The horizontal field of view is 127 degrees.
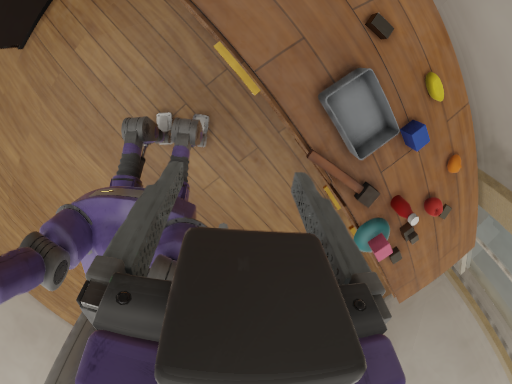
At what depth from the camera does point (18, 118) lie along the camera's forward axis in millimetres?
973

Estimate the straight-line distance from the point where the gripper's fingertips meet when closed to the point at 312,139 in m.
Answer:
0.35

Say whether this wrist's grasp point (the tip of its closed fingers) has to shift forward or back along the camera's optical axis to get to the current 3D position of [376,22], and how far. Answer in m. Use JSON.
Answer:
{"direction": "forward", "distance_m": 0.161}

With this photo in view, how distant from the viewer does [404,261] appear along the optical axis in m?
0.72

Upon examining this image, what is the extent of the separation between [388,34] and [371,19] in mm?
46

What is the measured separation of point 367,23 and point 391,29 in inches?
2.09

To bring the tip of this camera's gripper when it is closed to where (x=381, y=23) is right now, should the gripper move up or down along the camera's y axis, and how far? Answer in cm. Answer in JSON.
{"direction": "up", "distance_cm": 32.6}

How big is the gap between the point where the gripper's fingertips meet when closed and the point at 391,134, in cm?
42.7

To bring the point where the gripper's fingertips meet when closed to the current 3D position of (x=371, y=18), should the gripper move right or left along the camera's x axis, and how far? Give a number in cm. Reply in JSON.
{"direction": "right", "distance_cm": 24.6}

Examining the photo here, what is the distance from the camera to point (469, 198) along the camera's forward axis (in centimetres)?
60.9

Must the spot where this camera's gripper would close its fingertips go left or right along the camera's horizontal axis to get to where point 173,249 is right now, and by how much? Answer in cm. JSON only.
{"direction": "left", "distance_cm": 16.1}

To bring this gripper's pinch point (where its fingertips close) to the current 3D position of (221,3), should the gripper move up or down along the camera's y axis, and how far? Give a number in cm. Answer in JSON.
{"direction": "up", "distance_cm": 34.0}

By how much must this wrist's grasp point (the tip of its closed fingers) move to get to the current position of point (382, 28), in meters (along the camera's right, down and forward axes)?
(0.266, -0.317, 0.166)

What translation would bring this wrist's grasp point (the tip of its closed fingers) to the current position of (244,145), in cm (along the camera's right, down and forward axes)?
(-5.1, -24.5, 109.0)

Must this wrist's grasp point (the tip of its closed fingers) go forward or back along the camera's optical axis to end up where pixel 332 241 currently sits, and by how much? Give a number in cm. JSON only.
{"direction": "back", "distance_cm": 6.6}

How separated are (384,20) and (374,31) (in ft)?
0.11

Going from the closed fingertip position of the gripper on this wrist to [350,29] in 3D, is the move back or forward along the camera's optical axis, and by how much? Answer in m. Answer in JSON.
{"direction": "forward", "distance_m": 0.193}

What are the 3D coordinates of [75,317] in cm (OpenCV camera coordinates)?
(-251.9, 175.1, 219.9)

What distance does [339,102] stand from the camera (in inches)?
17.20

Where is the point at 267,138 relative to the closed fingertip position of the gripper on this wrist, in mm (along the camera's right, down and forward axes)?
(76, -282, 1078)
